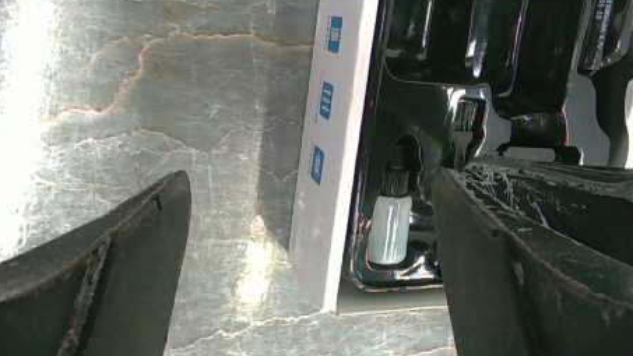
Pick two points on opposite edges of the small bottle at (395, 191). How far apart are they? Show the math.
Actual size ≈ 5.5 cm
Edges: (385, 266), (402, 147)
Size in pixels = √((402 - 385)² + (266 - 147)²) = 120 px
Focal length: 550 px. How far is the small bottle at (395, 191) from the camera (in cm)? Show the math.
Depth = focal length × actual size / size in pixels = 550 × 5.5 / 120 = 25.2 cm
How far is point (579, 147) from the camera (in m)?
0.274
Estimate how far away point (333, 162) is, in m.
0.230
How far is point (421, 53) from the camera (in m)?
0.274
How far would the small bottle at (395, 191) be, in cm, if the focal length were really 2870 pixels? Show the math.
Depth = focal length × actual size / size in pixels = 2870 × 5.5 / 120 = 131.5 cm
